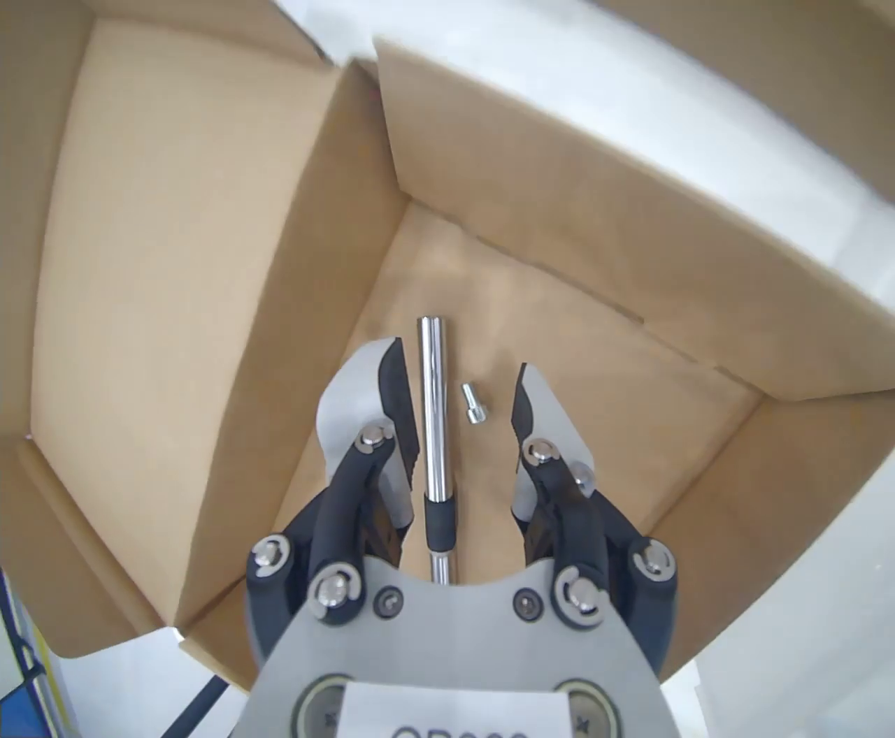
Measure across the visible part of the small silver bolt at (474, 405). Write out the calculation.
Real size ≈ 2.1 cm
Edges: (471, 383), (478, 423)
Size in pixels = √((478 - 471)² + (423 - 383)²) = 41 px
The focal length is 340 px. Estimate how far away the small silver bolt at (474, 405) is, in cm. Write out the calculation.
Distance = focal length × real size / size in pixels = 340 × 2.1 / 41 = 17.4 cm
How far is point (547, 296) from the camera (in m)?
0.165
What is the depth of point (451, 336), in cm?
17.8
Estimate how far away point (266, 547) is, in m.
0.073
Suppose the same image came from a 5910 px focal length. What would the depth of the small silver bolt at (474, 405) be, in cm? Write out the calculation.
Distance = focal length × real size / size in pixels = 5910 × 2.1 / 41 = 302.7 cm
